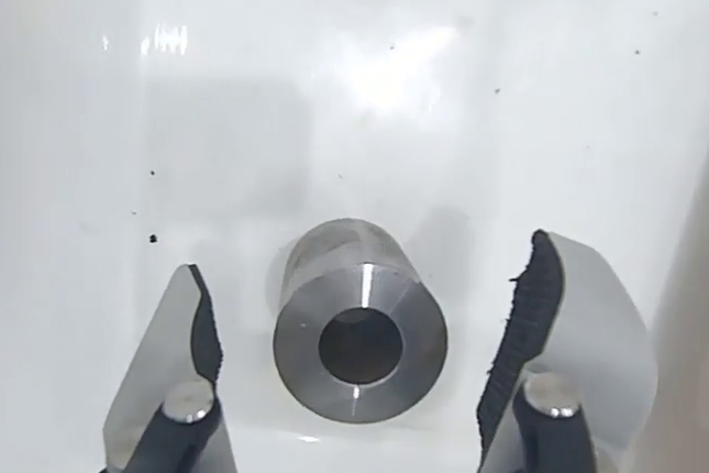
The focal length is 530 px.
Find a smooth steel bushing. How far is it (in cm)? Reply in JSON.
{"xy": [361, 349], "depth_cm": 11.6}
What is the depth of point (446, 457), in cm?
18.0
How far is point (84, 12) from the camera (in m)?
0.138
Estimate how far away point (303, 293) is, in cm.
11.3
